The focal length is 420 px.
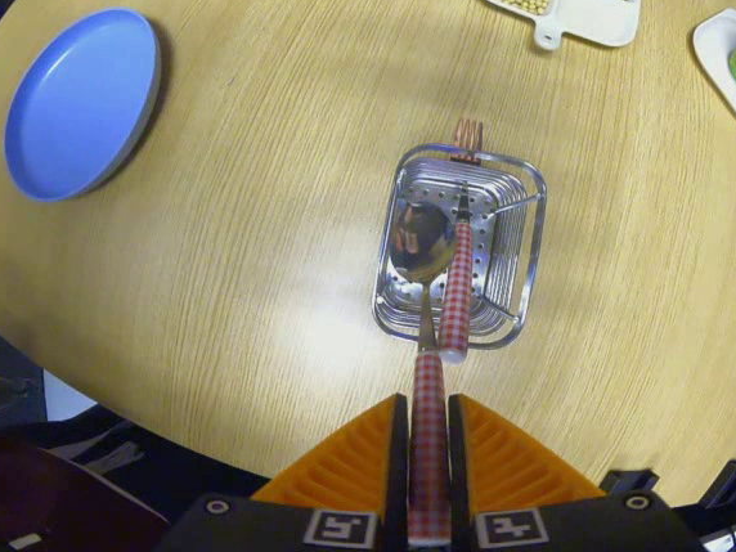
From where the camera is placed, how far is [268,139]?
289 mm

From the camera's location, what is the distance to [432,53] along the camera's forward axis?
274 mm

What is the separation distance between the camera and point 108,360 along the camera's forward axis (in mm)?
309

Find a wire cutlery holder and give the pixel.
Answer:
(503,261)

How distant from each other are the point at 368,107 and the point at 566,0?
20.0 centimetres

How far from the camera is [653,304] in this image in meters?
0.276

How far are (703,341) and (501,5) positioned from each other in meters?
0.369

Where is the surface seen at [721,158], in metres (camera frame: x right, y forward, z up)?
(0.305, 0.258, 0.109)

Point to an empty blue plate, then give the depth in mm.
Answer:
[82, 103], 292 mm

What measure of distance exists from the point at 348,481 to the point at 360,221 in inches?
8.60

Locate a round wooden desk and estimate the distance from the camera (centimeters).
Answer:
(315, 135), 28.6 centimeters

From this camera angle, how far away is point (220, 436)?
30.7 centimetres

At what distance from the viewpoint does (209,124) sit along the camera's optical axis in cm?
29.1

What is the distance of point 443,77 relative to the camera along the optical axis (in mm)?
275

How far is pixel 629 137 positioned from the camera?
0.266 metres

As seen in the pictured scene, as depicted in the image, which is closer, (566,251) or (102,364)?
(566,251)

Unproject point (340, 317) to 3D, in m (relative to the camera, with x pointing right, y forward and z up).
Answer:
(-0.020, 0.293, -0.033)

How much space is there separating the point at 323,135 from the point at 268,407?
0.233 meters

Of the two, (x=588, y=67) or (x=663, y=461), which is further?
(x=663, y=461)
